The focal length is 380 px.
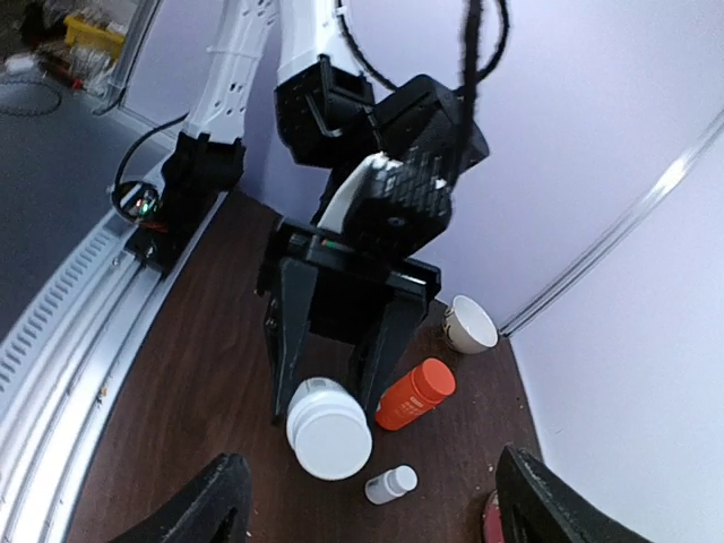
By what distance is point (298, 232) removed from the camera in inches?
7.93

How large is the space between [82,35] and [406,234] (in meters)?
0.883

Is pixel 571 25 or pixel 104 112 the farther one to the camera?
pixel 104 112

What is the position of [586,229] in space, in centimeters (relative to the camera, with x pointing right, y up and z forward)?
(48.7, 8.8, 75.7)

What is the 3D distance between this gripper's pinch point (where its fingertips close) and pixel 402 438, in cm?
42.4

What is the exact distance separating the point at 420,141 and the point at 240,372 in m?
0.320

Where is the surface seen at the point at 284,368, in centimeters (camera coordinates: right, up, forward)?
(-3.8, -4.5, 16.8)

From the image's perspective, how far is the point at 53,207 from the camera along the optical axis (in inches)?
14.46

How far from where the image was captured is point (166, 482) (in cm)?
27.6

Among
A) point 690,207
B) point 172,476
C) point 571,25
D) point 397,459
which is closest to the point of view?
point 172,476

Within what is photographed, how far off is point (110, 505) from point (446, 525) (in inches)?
15.28

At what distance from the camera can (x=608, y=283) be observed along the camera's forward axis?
0.733 m

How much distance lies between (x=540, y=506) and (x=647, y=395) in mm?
692

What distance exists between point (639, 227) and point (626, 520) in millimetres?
605

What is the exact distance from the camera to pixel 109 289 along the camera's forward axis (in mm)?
362

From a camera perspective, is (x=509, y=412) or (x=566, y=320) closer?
(x=509, y=412)

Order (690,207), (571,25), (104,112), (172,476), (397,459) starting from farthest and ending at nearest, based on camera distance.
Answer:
(690,207) > (104,112) > (571,25) > (397,459) > (172,476)

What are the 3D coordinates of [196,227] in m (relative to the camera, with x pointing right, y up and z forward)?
(-0.242, 0.058, 0.505)

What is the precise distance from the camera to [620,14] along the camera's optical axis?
463mm

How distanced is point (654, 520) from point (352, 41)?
0.776 meters

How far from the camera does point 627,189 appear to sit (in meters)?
0.691

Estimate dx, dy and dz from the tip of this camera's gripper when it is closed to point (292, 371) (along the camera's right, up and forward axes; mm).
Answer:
(-36, 8, 77)

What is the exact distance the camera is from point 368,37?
0.532 m

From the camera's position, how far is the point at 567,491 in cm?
6.6

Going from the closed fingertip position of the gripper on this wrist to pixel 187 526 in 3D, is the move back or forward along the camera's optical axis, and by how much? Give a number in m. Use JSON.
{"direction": "back", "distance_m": 0.035}

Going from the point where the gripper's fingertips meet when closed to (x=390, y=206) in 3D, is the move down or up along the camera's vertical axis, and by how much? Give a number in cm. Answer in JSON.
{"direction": "up", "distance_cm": 7.7}
